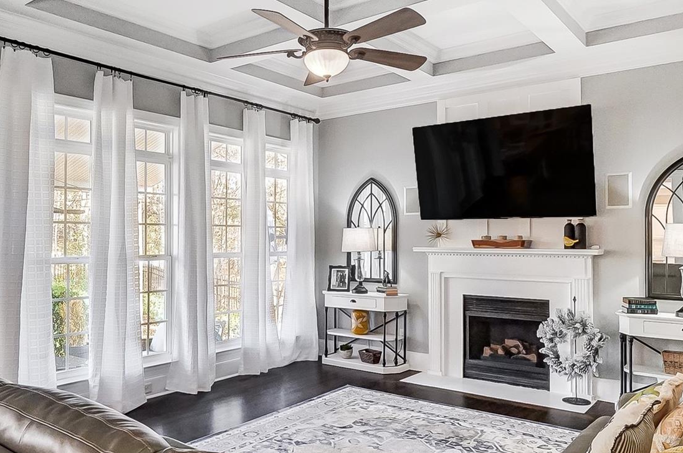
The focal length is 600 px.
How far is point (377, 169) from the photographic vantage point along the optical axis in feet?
20.6

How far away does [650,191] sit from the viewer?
483 cm

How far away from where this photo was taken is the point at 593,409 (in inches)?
186

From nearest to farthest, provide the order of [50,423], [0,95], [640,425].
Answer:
[50,423], [640,425], [0,95]

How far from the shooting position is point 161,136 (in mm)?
5175

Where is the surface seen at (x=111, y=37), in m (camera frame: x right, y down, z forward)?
(-1.74, -1.42, 4.45)

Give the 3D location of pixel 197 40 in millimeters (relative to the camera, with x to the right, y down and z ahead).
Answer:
(-1225, -1568, 5033)

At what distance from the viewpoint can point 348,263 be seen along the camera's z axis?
6.46m

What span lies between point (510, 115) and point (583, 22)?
3.11 ft

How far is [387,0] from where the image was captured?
408 centimetres

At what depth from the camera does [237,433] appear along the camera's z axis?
3986mm

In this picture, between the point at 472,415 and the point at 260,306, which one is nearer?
the point at 472,415

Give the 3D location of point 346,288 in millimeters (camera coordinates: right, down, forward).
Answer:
(36, 668, 6370)

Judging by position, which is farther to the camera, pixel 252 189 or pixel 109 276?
pixel 252 189

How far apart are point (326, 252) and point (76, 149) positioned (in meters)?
2.99

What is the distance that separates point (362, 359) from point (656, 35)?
12.4 feet

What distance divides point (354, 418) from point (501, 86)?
3.20 metres

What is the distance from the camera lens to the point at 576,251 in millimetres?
4955

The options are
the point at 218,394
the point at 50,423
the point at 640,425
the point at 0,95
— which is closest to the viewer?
the point at 50,423

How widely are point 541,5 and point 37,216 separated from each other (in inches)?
144

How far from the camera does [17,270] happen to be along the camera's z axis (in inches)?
153

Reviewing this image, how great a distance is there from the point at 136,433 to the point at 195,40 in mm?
4249

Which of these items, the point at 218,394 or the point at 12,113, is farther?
the point at 218,394
